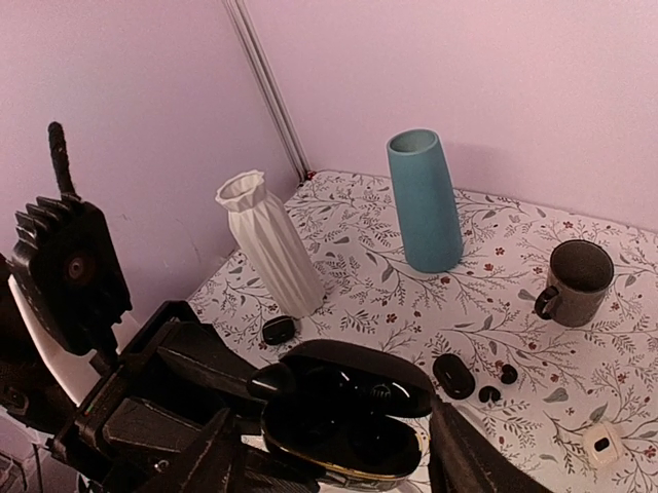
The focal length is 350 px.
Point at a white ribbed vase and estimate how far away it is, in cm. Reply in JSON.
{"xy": [265, 235], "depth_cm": 45.0}
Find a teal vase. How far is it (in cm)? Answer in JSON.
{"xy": [424, 194], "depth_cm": 45.0}
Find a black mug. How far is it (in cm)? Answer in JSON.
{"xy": [581, 269], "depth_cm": 39.8}
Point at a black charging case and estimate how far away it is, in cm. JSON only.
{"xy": [332, 392], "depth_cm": 11.1}
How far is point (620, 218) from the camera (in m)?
0.470
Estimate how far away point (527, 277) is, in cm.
47.6
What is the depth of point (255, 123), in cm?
79.6
